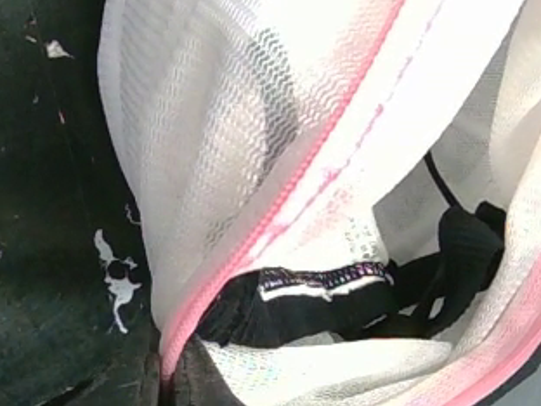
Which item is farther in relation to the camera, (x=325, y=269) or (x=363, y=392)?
(x=325, y=269)

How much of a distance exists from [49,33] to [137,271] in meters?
0.075

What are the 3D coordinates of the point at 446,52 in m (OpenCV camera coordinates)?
(0.028, -0.024, 0.129)

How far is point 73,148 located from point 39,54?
0.027 m

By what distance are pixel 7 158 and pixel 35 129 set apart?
1.1 cm

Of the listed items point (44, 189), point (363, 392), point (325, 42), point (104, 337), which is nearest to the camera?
point (325, 42)

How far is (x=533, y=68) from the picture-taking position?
0.700ft

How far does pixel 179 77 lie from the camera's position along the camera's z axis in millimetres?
136

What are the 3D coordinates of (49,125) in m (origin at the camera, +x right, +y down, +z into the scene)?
(-0.059, -0.020, 0.195)

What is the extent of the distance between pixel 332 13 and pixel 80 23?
97 mm

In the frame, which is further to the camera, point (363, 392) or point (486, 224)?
point (486, 224)

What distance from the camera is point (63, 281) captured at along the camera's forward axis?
209 mm

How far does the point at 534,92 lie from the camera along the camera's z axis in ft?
0.706

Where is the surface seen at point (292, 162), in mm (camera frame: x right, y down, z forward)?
(3, -6, 120)

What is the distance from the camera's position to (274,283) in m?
0.189

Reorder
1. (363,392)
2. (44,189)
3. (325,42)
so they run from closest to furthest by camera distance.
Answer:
(325,42) → (363,392) → (44,189)

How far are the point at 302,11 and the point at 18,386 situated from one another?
0.143 m

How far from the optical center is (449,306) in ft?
0.679

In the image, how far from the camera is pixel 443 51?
0.419ft

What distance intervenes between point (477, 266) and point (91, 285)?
0.108 metres

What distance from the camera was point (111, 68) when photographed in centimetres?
17.5

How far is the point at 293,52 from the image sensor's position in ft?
0.397
